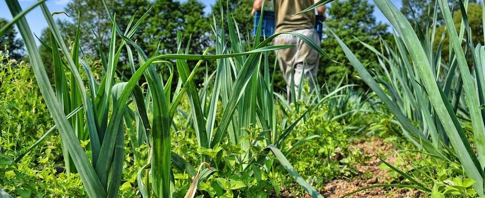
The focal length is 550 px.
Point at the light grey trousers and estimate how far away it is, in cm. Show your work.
Position in the image: (298, 59)
Endpoints: (297, 97), (299, 29)
Size in pixels = sqrt((299 - 297)^2 + (97 - 29)^2) = 68 px
Actual size: about 60.5 cm
Distance = focal length * actual size / size in pixels = 550 * 60.5 / 68 = 489.3 cm
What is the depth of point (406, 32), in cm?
233.1
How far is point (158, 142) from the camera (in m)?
2.314
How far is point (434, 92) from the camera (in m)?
2.357
